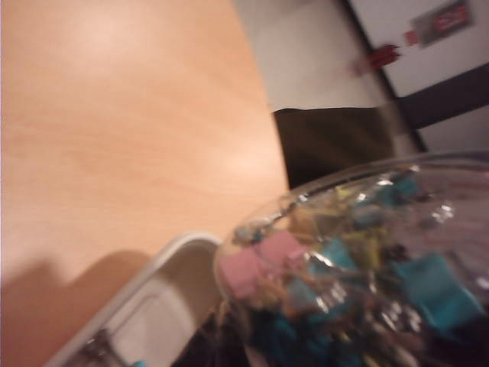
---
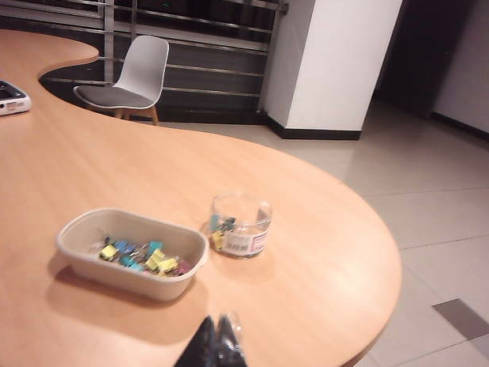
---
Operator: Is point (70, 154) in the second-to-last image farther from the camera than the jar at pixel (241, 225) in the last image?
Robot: nope
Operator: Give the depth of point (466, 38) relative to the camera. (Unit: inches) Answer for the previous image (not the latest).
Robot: 150.0 in
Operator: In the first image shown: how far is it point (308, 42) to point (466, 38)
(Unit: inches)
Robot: 85.1 in
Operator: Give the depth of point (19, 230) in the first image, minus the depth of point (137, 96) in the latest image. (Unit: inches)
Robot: -81.2 in
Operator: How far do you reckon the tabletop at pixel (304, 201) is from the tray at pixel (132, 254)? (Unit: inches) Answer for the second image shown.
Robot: 14.8 in
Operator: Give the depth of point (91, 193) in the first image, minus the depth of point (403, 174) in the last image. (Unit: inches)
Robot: -109.0 in
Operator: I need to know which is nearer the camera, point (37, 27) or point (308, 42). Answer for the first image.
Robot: point (37, 27)
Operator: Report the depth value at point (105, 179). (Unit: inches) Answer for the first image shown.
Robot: 9.1 in
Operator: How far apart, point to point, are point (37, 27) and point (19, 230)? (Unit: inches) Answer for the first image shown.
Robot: 5.1 in
